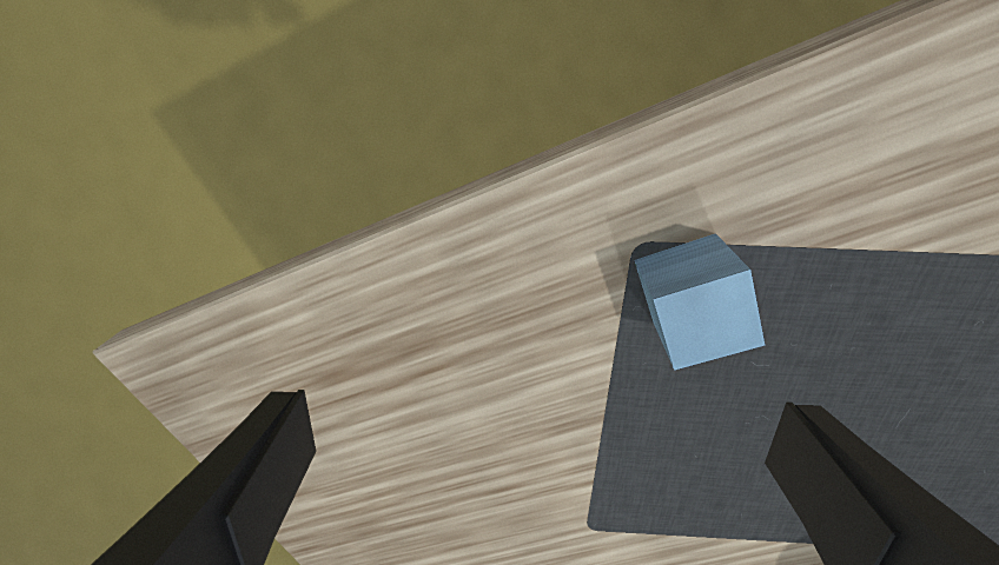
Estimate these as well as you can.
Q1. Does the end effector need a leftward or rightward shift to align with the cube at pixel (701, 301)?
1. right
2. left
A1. 1

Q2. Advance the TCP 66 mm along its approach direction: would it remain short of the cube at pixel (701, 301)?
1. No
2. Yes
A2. 2

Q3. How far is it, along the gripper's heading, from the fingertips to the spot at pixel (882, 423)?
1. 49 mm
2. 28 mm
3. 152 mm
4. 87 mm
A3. 3

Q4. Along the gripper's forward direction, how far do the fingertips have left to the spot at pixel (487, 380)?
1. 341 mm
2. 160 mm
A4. 2

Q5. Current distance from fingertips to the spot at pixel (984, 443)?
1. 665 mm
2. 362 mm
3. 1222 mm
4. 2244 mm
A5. 2

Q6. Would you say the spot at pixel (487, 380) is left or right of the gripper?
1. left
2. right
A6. 1

